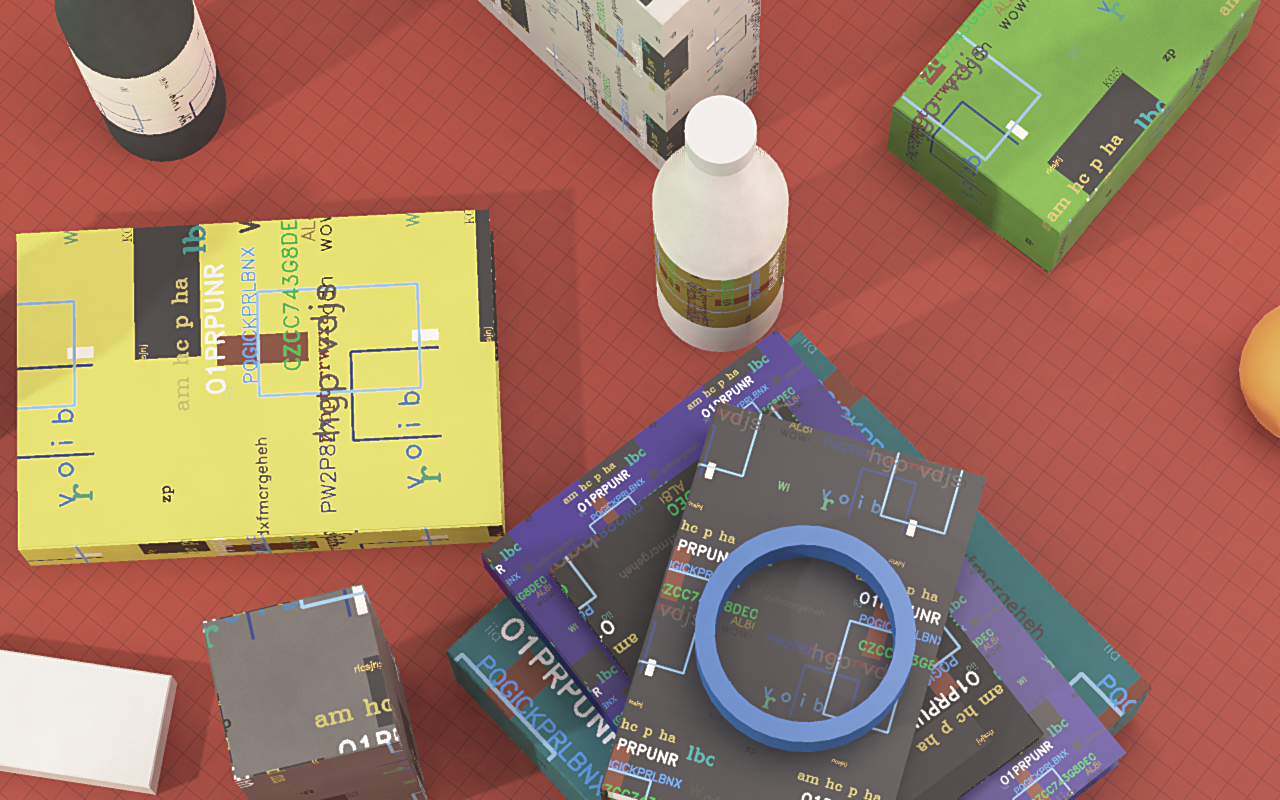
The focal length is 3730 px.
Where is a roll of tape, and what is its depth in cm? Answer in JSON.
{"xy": [822, 549], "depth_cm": 157.6}
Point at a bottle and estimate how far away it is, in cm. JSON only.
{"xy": [720, 230], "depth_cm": 161.3}
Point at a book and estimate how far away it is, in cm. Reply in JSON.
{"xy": [258, 388], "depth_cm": 173.0}
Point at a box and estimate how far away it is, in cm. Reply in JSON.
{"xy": [314, 701], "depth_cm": 153.9}
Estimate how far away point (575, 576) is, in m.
1.627
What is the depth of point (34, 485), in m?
1.720
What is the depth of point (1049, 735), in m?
1.613
